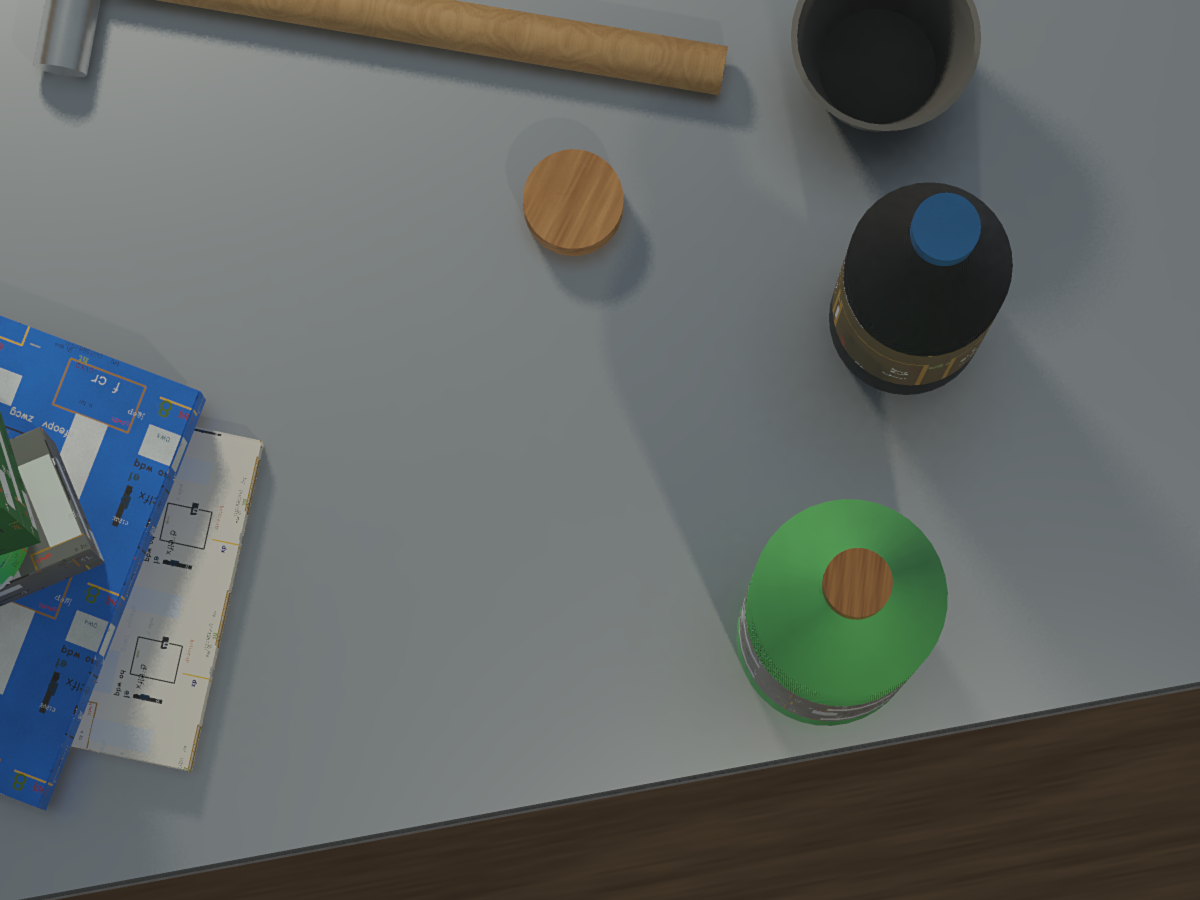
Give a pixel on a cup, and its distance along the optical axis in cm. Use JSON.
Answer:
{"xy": [886, 58], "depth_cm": 266.2}

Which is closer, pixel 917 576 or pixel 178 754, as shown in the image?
pixel 917 576

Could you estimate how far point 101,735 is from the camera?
2611 mm

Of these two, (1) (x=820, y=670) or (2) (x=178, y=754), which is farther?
(2) (x=178, y=754)

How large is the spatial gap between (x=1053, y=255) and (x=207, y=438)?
425 mm

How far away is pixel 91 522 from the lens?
8.484 ft

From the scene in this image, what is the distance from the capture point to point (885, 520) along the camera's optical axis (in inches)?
94.22

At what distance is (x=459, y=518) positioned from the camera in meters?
2.64

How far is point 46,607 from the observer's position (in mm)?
2581

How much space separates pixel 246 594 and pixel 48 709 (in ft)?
0.40

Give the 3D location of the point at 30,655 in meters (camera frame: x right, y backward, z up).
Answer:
(-0.273, -2.579, -0.098)

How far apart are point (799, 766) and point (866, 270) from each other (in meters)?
0.90

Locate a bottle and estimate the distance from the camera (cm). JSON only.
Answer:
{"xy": [919, 287], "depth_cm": 242.0}

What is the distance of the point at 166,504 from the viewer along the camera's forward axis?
262.3 centimetres

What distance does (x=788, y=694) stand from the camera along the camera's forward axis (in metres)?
2.50

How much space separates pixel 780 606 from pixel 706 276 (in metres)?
0.32

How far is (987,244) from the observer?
7.994 feet

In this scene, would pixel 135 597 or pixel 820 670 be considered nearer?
pixel 820 670

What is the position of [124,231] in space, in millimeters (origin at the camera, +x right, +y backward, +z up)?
(-234, -2656, 108)
